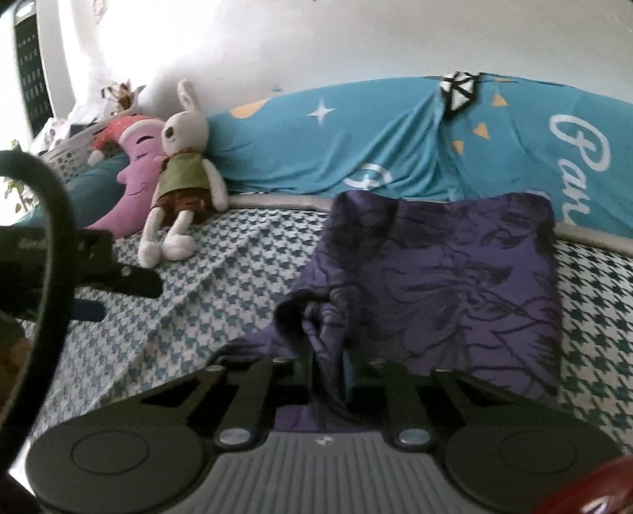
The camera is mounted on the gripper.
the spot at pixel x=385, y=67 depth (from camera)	436 millimetres
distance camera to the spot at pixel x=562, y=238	268 millimetres
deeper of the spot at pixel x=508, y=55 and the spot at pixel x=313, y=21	the spot at pixel x=313, y=21
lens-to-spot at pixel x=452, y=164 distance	348 millimetres
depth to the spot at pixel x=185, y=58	656 millimetres
